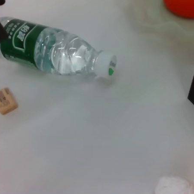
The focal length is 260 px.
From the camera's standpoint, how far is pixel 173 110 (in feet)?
1.05

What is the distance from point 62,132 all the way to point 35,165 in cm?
4.9

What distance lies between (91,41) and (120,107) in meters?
0.13

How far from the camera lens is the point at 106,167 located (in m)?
0.29

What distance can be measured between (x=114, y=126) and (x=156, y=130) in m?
0.05

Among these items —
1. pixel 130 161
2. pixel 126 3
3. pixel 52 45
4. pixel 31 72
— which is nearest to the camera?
pixel 130 161

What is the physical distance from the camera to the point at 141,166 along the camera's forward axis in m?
0.29

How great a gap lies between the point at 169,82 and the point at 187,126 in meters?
0.07

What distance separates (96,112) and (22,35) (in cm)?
13.7

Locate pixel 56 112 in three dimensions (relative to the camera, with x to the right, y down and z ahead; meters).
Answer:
(-0.052, 0.020, 0.343)

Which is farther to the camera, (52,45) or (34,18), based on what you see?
(34,18)

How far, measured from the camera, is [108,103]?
13.36 inches

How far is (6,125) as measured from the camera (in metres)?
0.34

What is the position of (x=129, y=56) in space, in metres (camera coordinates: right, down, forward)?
(0.047, -0.060, 0.376)

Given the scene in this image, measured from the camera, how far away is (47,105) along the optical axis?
35.2 cm

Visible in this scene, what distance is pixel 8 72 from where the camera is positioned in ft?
1.29

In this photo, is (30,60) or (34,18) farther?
(34,18)

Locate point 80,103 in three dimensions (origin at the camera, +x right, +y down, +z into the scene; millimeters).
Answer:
(-22, 8, 346)

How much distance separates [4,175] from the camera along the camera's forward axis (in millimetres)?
309

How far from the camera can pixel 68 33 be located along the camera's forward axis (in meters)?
0.34

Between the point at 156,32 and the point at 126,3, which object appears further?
the point at 126,3

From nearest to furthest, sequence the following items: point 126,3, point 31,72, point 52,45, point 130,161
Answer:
point 130,161, point 52,45, point 31,72, point 126,3

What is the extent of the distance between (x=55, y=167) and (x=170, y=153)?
132 millimetres
